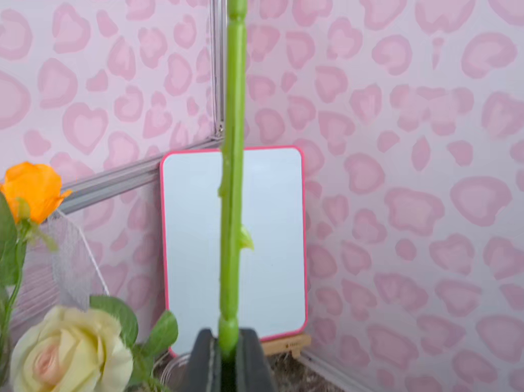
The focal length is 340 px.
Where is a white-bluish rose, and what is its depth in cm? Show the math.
Location: (71, 371)
Opposite edges: (10, 379), (132, 358)
Apparent size = sqrt((132 - 10)**2 + (379 - 358)**2) = 124 px
Physical size ~ 9.1 cm
Distance from the camera = focal length * physical size / apparent size = 340 * 9.1 / 124 = 25.0 cm
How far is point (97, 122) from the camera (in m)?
0.541
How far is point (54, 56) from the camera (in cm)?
47.7
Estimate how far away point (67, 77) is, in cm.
49.4
